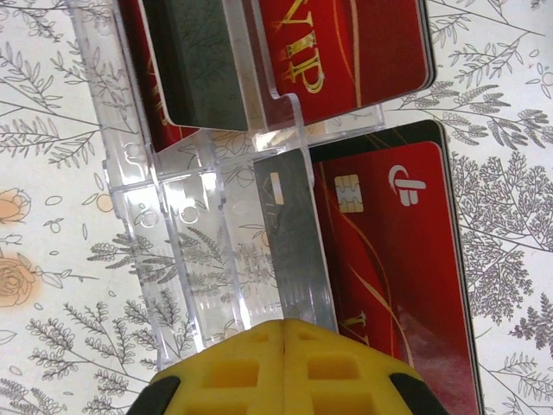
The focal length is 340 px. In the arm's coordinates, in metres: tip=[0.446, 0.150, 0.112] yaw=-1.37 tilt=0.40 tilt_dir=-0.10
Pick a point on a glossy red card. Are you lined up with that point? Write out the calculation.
Glossy red card: pixel (348, 55)
Spot straight below the gripper: (259, 262)
Gap right in the picture: about 0.018 m
Gap up in the picture: about 0.075 m
Picture right, in the arm's axes = (cos(yaw), sin(yaw)) = (cos(-1.37), sin(-1.37)) = (0.199, -0.980)
Picture up, in the arm's axes = (-sin(yaw), cos(yaw)) = (0.980, 0.199)
Move = gap right * picture right + gap up * picture up = 0.018 * (0.199, -0.980) + 0.075 * (0.980, 0.199) = (0.077, -0.003) m
New position = tip + move = (0.446, 0.150) + (0.077, -0.003) = (0.523, 0.147) m
Length of the move = sqrt(0.077^2 + (-0.003)^2) = 0.077 m
Lined up (within 0.02 m)? 0.077 >= 0.02, so no
